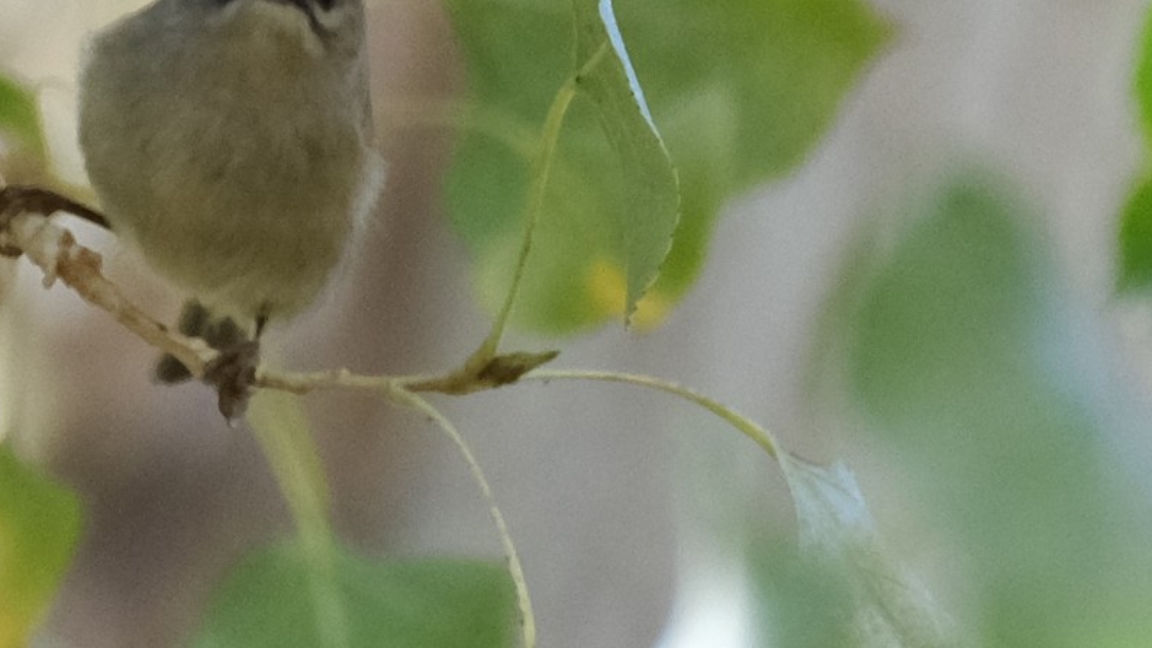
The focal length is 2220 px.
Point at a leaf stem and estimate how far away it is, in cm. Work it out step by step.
Position in the image: (532, 215)
Endpoints: (486, 361), (570, 76)
Span in pixels = √((570 - 486)² + (361 - 76)²) = 297 px
Real span ≈ 3.1 cm
Depth = focal length · real span / span in pixels = 2220 · 3.1 / 297 = 23.2 cm
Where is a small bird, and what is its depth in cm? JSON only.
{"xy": [239, 128], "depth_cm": 31.5}
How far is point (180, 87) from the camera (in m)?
0.316
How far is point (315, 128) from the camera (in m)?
0.316
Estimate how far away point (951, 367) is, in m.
0.299
